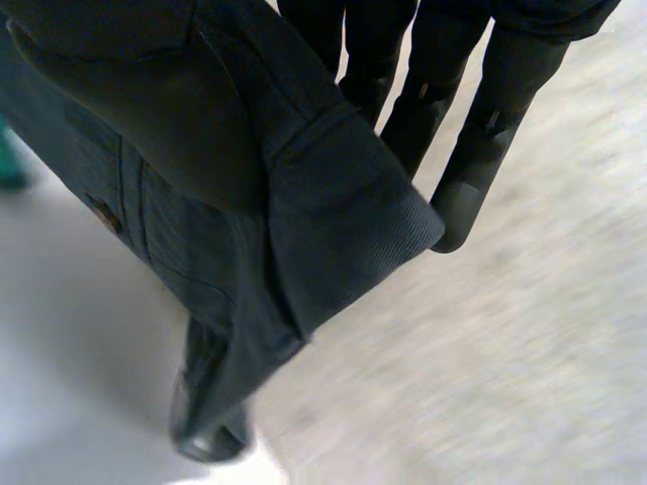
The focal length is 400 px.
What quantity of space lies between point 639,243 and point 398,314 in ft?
0.979

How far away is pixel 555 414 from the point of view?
0.455 metres

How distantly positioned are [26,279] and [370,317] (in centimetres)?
37.7

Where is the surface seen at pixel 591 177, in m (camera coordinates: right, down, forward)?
(0.342, -0.078, 0.496)

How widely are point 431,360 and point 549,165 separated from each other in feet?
0.960

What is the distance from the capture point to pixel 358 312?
1.720 ft

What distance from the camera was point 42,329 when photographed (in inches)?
13.92

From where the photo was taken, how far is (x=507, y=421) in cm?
46.3

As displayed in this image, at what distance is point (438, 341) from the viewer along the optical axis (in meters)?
0.497

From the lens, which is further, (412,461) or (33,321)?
(412,461)

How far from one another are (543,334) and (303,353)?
297 mm

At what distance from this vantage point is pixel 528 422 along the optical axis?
1.505ft

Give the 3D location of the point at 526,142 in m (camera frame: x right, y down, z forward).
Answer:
(0.271, -0.126, 0.520)

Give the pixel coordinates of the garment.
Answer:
[304,223]

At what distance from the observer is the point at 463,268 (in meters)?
0.508

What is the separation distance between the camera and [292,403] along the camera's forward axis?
0.520 m

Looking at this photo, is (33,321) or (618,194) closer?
(33,321)
